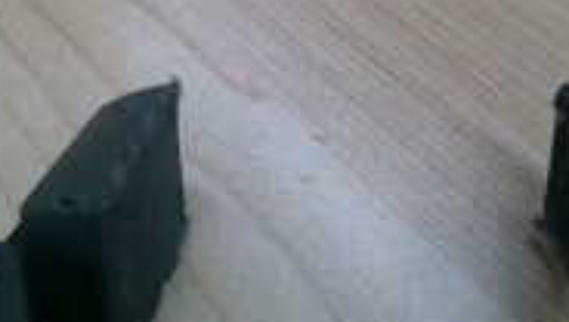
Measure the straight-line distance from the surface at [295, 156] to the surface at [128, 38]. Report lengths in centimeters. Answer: 4.0 centimeters
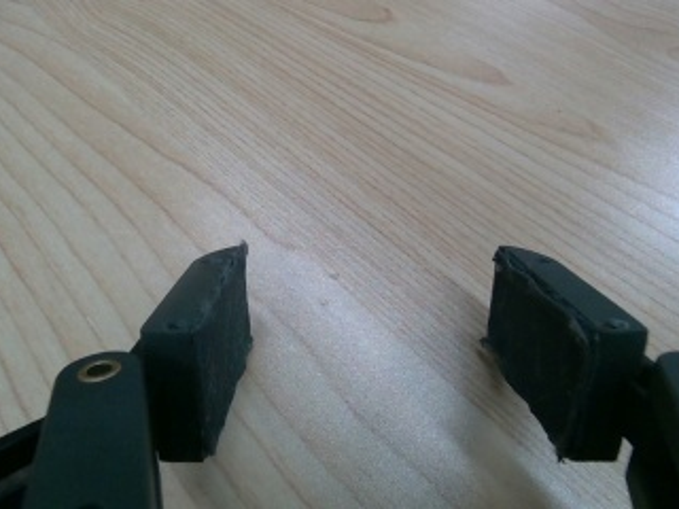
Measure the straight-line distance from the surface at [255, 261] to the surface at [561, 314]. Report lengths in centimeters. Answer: 7.3 centimeters
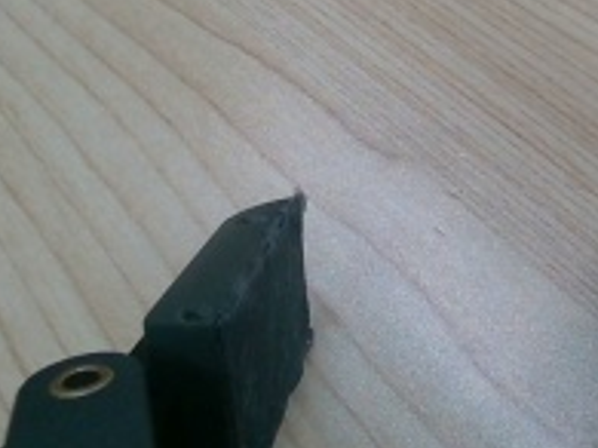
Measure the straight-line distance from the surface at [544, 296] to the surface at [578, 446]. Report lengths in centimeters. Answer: 2.4 centimeters
